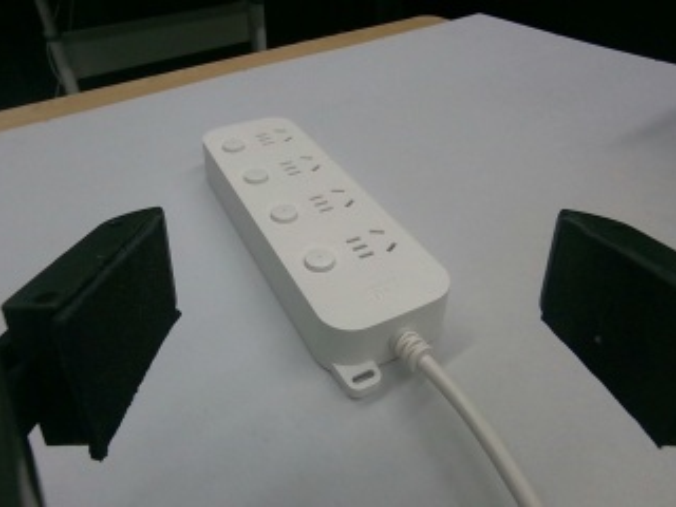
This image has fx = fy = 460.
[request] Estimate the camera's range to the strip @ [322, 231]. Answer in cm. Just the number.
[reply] 24.1
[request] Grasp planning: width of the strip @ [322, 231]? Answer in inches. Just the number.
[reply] 3.0
